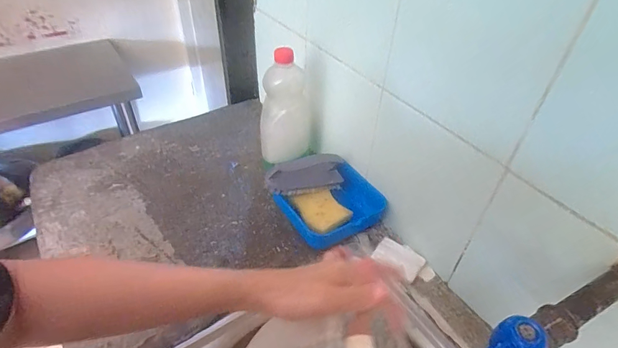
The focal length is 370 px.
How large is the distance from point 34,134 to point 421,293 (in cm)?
149.4

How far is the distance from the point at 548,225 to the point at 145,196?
0.618 meters

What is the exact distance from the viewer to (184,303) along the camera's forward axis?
331mm

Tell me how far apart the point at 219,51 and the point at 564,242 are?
1.322 m

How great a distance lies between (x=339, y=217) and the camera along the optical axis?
59.6 cm

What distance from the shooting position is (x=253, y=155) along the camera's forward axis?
2.463 ft

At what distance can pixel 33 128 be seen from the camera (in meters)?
1.354

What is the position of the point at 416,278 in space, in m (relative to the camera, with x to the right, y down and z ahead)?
(0.160, 0.155, 0.547)

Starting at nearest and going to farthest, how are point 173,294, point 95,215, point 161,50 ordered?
point 173,294 → point 95,215 → point 161,50

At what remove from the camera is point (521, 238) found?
457mm

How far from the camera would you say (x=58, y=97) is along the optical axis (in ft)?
5.266

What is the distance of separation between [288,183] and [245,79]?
5.262 feet

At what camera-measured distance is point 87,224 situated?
60.6 cm

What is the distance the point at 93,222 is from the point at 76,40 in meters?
0.928

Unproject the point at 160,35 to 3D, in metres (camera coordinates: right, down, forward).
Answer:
(-0.593, -0.553, 1.462)

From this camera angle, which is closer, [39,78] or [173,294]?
[173,294]

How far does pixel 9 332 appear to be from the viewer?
29.9cm

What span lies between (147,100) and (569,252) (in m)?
1.538

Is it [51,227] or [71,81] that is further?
[71,81]

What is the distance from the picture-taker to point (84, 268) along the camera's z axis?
0.323 m

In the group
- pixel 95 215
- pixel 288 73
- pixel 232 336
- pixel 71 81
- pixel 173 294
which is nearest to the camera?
pixel 173 294

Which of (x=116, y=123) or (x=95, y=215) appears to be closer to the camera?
(x=95, y=215)

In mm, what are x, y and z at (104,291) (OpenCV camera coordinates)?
(-177, 102, 319)
